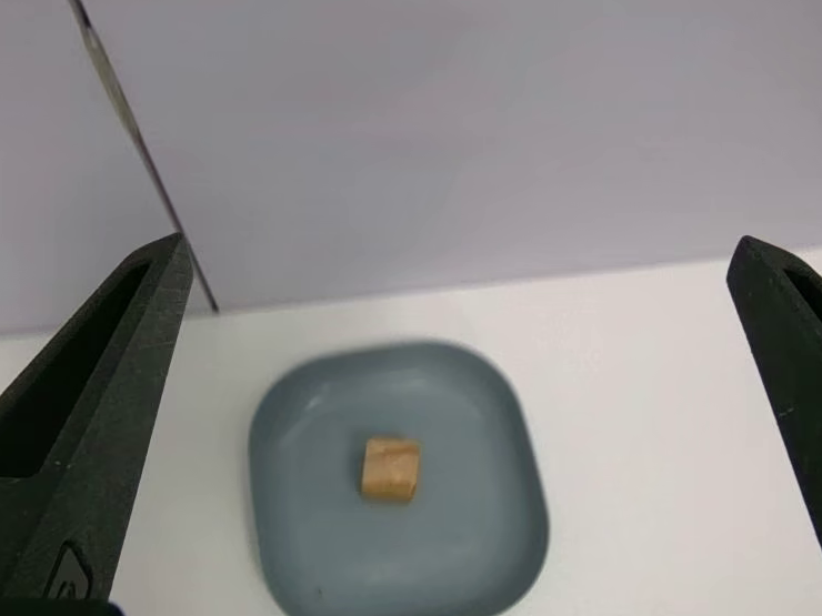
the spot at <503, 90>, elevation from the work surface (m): 0.173
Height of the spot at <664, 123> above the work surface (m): 0.143
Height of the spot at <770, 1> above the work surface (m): 0.207
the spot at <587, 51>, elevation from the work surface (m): 0.190
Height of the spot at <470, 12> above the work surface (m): 0.211
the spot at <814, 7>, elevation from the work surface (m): 0.203
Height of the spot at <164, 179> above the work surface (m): 0.137
